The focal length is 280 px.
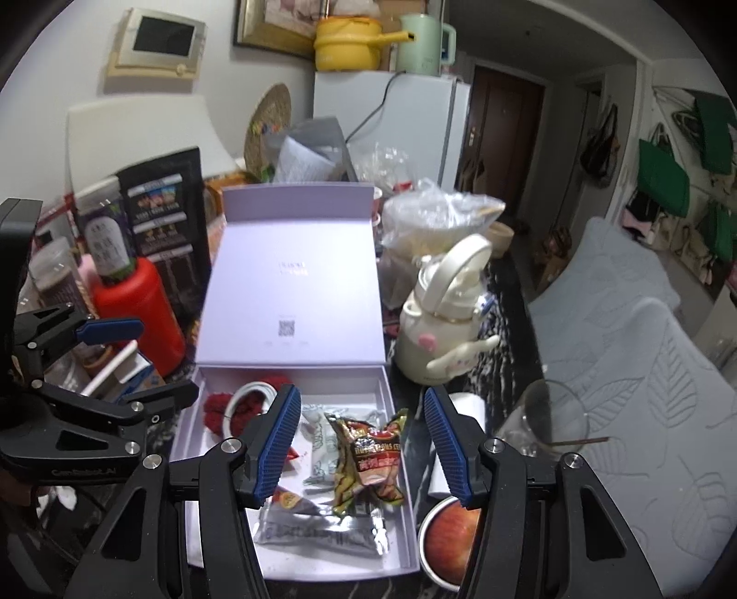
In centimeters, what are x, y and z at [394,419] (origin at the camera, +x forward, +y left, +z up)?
(24.9, -2.9, -9.6)

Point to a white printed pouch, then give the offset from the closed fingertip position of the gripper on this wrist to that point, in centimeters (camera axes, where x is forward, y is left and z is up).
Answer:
[318, 437], offset (12.8, 4.5, -8.4)

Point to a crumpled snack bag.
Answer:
(374, 456)

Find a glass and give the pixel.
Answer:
(548, 414)

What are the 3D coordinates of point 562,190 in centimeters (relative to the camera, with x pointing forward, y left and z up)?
(216.7, -204.6, 127.6)

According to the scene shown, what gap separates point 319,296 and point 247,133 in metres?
0.397

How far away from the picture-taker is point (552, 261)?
1779 mm

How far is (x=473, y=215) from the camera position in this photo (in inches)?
14.38

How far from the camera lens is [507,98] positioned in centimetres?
236.5

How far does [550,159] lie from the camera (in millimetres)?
2323

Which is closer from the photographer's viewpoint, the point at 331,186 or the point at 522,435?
the point at 522,435

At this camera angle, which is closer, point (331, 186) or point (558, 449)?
point (558, 449)

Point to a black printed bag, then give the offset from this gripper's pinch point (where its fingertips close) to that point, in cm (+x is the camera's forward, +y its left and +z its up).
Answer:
(160, 207), offset (16.6, 27.8, 18.4)

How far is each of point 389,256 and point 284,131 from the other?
349 millimetres

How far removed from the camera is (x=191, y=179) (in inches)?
11.69

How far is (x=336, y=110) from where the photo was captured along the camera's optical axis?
758 millimetres

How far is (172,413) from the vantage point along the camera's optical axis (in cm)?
12.2

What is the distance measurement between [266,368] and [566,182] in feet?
10.202

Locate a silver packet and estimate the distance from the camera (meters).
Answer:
[313,529], 0.184 meters

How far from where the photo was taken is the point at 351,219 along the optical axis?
403 mm

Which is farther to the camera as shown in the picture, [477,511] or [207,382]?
[207,382]

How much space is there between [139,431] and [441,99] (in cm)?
97.7
